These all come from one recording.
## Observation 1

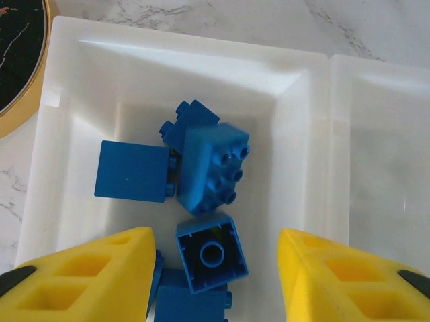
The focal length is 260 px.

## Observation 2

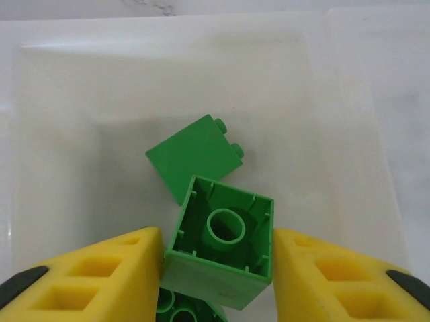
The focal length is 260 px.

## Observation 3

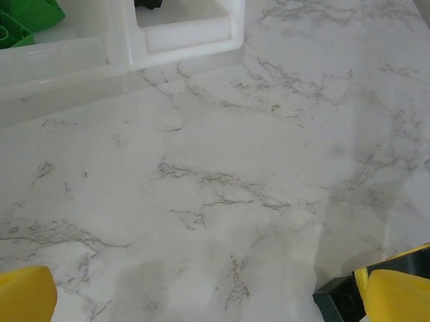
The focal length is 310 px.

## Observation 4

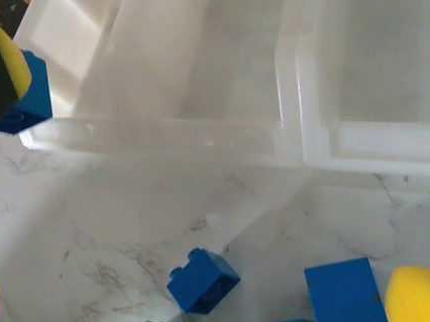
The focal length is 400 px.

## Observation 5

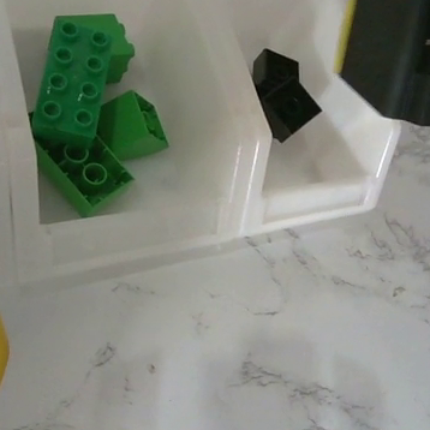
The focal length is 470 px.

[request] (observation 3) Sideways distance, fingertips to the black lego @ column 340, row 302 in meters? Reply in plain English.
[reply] For the black lego @ column 340, row 302: 0.102m right.
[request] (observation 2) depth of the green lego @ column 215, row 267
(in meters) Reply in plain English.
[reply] The camera is 0.080m from the green lego @ column 215, row 267.
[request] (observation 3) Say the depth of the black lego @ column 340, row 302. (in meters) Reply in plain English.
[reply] Its depth is about 0.241m.
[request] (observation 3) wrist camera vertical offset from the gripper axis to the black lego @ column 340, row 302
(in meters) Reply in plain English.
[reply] You need 0.125m down.
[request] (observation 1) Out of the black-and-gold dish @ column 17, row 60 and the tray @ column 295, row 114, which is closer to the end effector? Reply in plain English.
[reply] The tray.
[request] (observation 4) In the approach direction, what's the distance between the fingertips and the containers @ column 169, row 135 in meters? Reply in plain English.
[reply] Estimated 0.170m.
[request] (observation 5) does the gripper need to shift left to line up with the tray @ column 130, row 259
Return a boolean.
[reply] true
